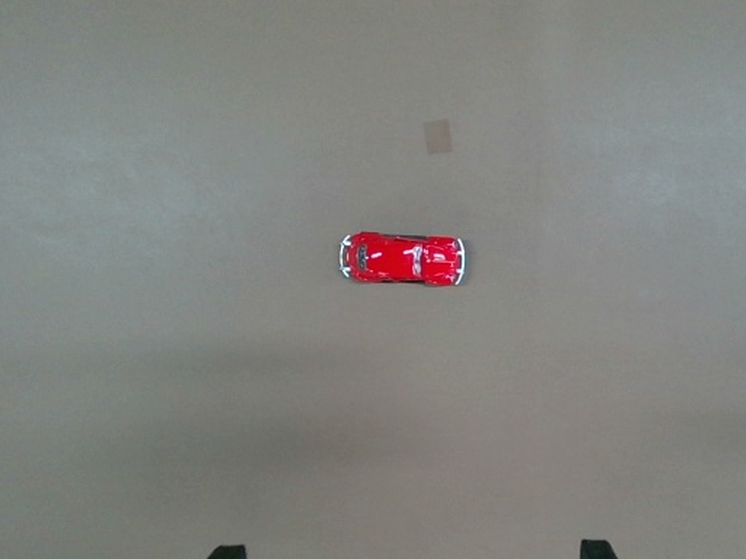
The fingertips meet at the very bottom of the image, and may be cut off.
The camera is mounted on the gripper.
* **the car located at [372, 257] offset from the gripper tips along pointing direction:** 36.2 cm.
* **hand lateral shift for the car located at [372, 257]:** 6.4 cm to the left.
